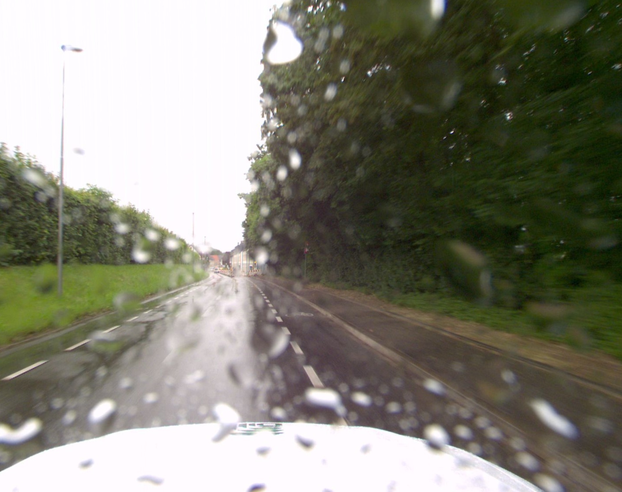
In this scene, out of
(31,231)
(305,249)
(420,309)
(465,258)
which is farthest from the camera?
(305,249)

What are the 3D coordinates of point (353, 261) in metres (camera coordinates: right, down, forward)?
(1.70, 0.71, 19.29)

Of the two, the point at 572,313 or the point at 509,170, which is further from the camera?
the point at 509,170

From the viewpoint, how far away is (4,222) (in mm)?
12733

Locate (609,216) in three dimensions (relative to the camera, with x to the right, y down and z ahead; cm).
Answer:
(407, -39, 678)

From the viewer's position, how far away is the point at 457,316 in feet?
32.7

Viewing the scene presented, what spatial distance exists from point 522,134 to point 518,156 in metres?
0.62

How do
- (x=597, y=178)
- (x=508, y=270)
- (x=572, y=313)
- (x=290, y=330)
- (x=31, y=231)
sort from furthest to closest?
(x=31, y=231), (x=290, y=330), (x=508, y=270), (x=572, y=313), (x=597, y=178)

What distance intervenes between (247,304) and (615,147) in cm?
1149

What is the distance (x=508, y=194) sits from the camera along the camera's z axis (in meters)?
7.61

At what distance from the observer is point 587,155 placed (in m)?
6.63

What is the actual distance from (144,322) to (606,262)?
9752 mm

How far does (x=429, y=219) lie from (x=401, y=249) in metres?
3.28

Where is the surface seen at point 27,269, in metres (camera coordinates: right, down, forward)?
(-10.10, 0.80, 13.66)

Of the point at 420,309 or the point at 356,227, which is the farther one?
the point at 356,227

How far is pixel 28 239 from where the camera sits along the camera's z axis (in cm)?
1417

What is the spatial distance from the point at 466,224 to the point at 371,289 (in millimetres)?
8061

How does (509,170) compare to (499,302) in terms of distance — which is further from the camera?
(499,302)

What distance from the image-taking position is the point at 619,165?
230 inches

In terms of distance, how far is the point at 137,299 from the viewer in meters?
17.4

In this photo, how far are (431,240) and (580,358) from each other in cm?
495

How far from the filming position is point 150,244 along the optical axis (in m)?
36.2

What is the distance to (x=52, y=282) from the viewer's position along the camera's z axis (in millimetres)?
13115
